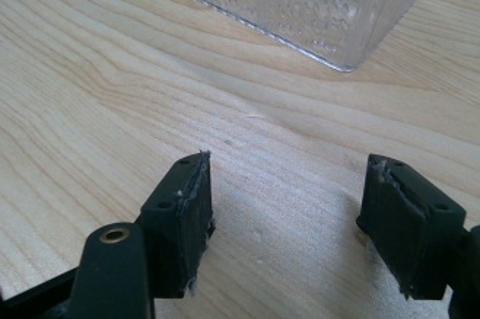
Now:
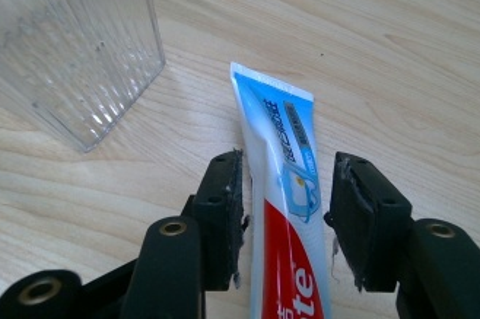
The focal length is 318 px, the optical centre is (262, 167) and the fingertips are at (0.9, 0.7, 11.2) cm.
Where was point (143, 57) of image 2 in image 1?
out of view
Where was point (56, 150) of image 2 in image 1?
[309, 67]
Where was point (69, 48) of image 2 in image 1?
out of view
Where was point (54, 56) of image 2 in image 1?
out of view
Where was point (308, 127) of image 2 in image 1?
out of view
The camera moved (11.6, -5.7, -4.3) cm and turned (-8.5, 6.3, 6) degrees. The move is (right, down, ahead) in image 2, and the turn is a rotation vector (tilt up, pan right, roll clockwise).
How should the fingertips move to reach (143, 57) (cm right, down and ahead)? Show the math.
In image 1: out of view, so can't triangulate
Estimated depth: about 17.7 cm
Right of the camera = (x - centre x) * depth / focal length = (143 - 262) * 17.7 / 318 = -6.6 cm
Down from the camera = (y - centre y) * depth / focal length = (57 - 167) * 17.7 / 318 = -6.1 cm
From the fingertips = (right, down, depth) - fingertips = (-6.6, -6.1, 17.7) - (0.9, 0.7, 11.2) = (-7.5, -6.8, 6.5) cm
Would the fingertips close on that exact spot? no
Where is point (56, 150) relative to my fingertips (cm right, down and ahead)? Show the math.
In image 1: (309, 67)
Lens distortion: small
Corrected for the turn = (309, 67) rotated by (8.5, -6.3, -6) degrees = (262, 11)
Parallax in x = 262 - 56 = 206 px
Pixels from centre = 262 - 262 = 0 px
Depth = (focal length * move right - pixels from centre * move ahead) / parallax = (318 * 11.6 - 0 * (-4.3)) / 206 = (3688.8 - 0) / 206 = 3688.8 / 206 = 17.9 cm
Right of the camera = (x - centre x) * depth / focal length = (56 - 262) * 17.9 / 318 = -11.6 cm
Down from the camera = (y - centre y) * depth / focal length = (150 - 167) * 17.9 / 318 = -1.0 cm
From the fingertips = (right, down, depth) - fingertips = (-11.6, -1.0, 17.9) - (0.9, 0.7, 11.2) = (-12.5, -1.7, 6.7) cm
Would the fingertips close on that exact spot? no
